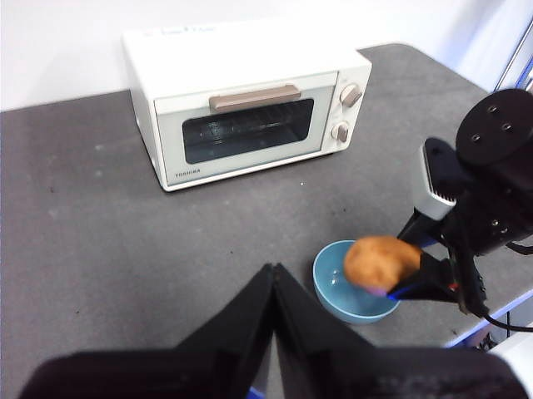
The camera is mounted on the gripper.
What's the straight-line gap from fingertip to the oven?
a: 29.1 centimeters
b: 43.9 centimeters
b: 43.9 centimeters
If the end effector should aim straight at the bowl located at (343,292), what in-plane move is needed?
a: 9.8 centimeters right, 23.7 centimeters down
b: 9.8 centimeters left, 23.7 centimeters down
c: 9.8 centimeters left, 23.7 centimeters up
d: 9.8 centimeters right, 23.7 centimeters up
a: 9.8 centimeters right, 23.7 centimeters down
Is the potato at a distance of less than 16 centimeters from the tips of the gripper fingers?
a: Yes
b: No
b: No
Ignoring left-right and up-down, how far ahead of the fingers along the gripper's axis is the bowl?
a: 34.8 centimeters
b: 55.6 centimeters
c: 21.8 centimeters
a: 34.8 centimeters
